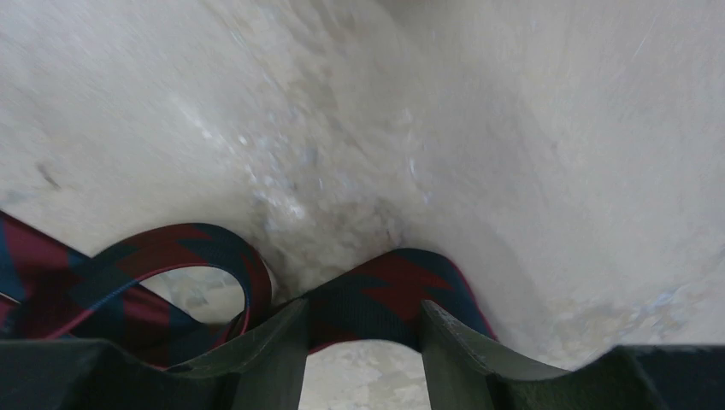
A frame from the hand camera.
what is distance of pixel column 657, row 161 to the camera
(in cm) Approximately 18.1 cm
camera to pixel column 676, row 30 distance pls
(in cm) Approximately 15.1 cm
Straight-line distance, pixel column 187, row 322 to pixel column 657, row 161? (in cm) Approximately 25.7 cm
what depth is pixel column 482, row 85 at
(in cm) Approximately 15.5 cm
